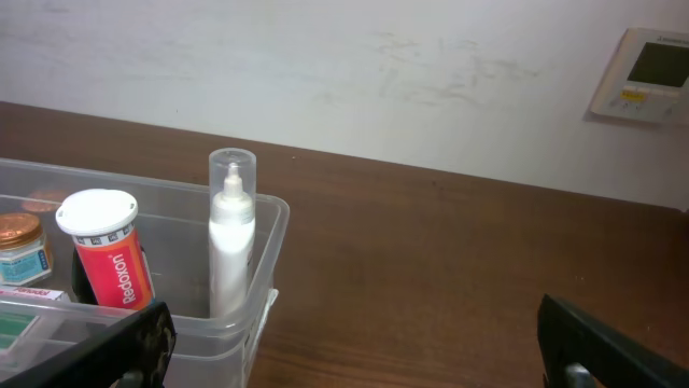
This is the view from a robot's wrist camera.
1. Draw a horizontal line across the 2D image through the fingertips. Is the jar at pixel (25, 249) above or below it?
Above
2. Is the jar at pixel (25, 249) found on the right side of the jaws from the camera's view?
No
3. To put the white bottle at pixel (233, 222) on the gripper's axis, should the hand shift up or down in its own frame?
Down
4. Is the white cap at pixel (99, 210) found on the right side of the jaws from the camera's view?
No
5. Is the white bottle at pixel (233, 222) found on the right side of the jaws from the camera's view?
No
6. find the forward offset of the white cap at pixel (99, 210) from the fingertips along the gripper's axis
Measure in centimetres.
8.7cm
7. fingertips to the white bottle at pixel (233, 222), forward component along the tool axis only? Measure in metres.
0.133m
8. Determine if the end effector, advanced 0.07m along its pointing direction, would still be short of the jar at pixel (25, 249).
Yes
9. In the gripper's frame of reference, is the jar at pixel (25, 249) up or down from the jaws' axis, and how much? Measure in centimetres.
Down: 8.6cm
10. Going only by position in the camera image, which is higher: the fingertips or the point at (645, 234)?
The point at (645, 234)
